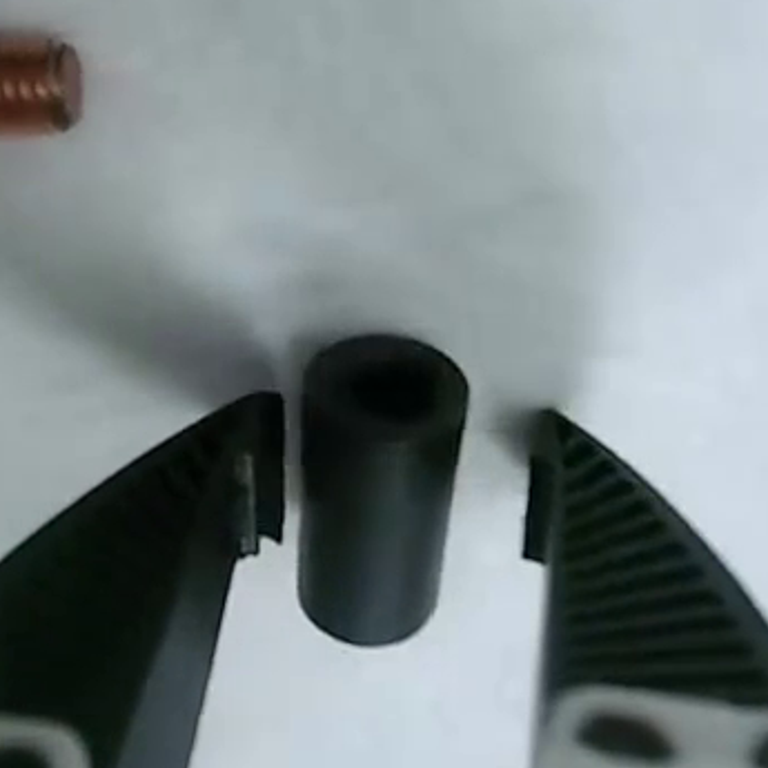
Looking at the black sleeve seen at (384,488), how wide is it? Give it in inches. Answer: approximately 0.7 inches
